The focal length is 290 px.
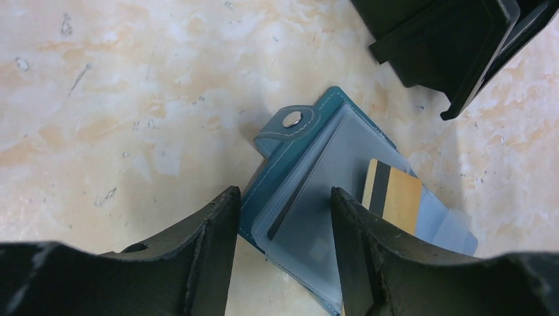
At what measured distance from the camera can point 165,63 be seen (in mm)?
145

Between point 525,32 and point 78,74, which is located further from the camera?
point 525,32

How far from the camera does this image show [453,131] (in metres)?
0.21

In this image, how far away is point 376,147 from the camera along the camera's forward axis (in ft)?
0.56

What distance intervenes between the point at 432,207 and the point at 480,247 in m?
0.06

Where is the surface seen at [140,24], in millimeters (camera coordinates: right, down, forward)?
(-72, -67, 141)

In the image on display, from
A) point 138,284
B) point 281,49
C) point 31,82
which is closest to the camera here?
point 138,284

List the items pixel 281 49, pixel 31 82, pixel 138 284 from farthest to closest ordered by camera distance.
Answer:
1. pixel 281 49
2. pixel 31 82
3. pixel 138 284

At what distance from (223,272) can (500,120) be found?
23.7cm

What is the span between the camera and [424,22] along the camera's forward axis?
14.2 cm

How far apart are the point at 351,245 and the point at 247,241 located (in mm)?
66

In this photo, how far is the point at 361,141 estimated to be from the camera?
16.8 cm

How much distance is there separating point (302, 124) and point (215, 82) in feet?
0.17

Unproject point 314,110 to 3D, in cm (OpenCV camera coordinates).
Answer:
(1.6, -2.5, 15.0)

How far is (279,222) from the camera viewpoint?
0.474 ft

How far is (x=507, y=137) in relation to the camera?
0.23 meters

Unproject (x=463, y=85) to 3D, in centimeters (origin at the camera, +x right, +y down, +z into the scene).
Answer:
(9.4, -3.8, 14.7)

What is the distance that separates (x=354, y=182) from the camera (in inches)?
6.39

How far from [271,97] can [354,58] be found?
6.3 cm

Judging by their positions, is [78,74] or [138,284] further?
[78,74]

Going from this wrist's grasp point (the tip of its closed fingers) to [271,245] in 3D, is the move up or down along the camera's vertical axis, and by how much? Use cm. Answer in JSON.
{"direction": "down", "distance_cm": 2.5}

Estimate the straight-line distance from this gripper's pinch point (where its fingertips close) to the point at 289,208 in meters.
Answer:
0.007

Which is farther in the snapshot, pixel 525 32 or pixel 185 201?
pixel 525 32

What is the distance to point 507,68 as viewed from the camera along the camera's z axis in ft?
0.75

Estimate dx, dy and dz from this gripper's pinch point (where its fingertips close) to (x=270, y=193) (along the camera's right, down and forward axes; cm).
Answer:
(-0.7, -0.1, 0.0)

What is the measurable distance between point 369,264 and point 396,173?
3.85 inches

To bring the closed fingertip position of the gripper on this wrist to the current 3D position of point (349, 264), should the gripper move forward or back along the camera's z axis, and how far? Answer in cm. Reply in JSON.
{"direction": "back", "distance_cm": 4.5}
